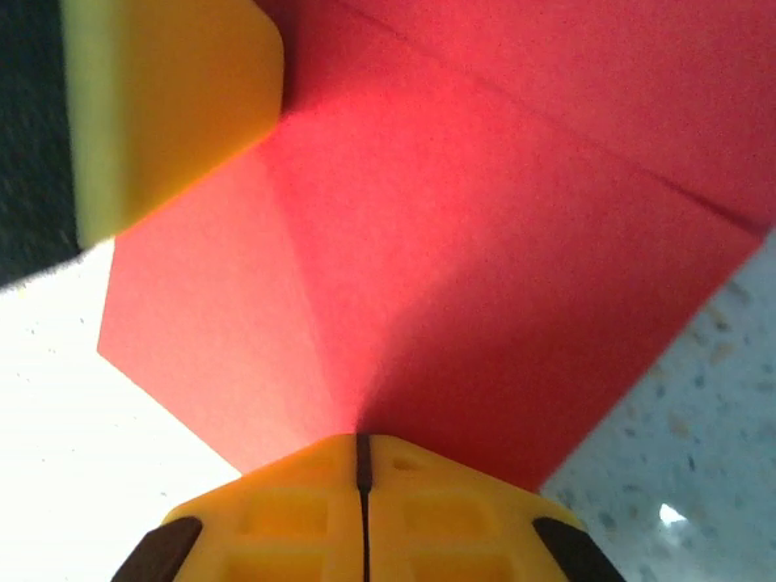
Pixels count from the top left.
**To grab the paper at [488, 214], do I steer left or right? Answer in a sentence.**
For alignment with the paper at [488, 214], the direction of travel is right.

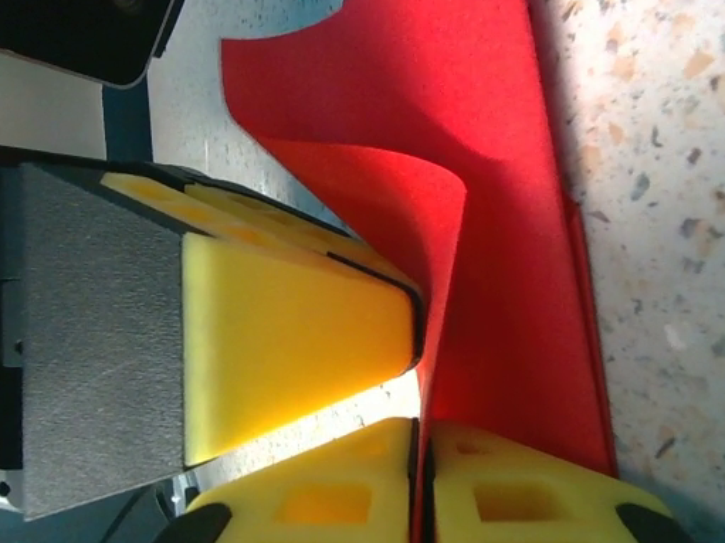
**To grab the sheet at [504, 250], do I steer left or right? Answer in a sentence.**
For alignment with the sheet at [504, 250], the direction of travel is right.

